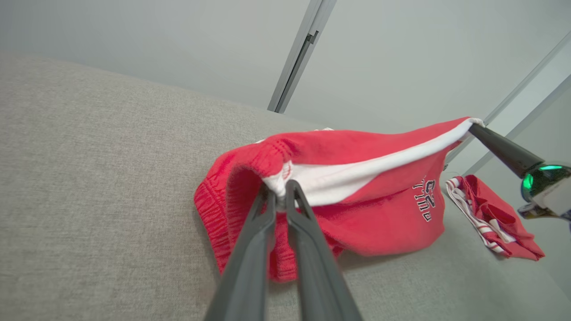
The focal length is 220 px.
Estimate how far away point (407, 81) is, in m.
0.79
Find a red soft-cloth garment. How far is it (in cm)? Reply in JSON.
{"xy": [492, 216], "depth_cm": 37.3}
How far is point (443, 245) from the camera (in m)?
0.30
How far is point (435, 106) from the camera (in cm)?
90.2
